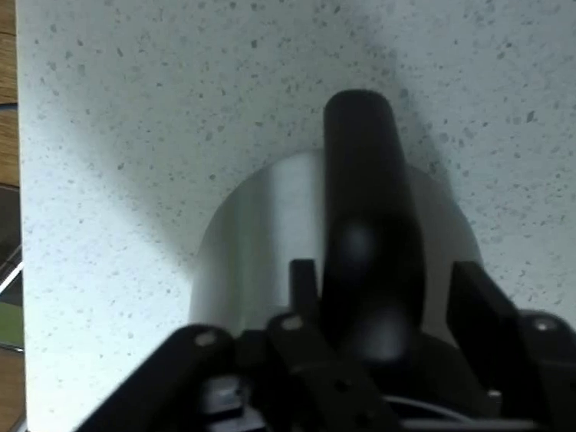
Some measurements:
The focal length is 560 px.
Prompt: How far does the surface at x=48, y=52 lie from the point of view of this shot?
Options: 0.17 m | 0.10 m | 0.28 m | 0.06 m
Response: 0.28 m

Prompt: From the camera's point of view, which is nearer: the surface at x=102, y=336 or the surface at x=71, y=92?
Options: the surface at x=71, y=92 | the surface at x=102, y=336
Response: the surface at x=71, y=92

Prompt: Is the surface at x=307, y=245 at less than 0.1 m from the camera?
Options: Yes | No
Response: No

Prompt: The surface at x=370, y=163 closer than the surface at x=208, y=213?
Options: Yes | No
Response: Yes

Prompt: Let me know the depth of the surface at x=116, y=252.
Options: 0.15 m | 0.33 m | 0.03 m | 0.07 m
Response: 0.33 m

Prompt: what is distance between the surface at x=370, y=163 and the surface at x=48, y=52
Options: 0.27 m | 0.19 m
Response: 0.19 m

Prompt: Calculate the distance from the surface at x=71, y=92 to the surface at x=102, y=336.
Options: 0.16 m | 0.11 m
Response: 0.16 m

